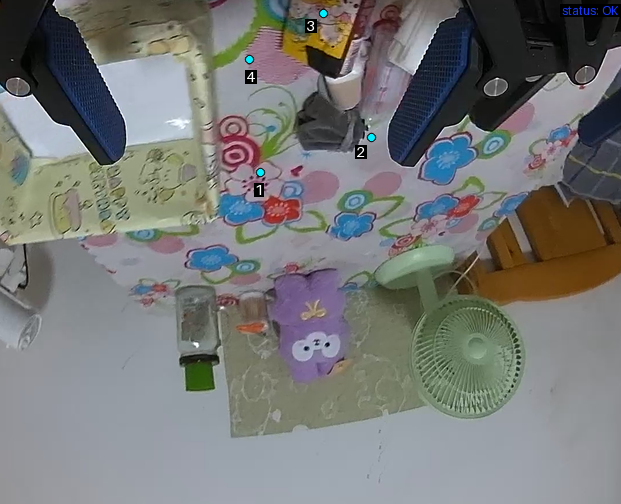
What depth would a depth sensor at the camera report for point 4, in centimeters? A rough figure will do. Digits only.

24

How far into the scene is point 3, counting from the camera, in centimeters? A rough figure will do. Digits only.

19

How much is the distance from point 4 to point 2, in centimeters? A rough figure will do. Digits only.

16

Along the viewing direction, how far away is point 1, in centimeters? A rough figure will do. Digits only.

37

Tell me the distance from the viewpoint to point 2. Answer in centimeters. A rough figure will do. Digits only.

35

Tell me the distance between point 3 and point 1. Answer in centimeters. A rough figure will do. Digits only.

21

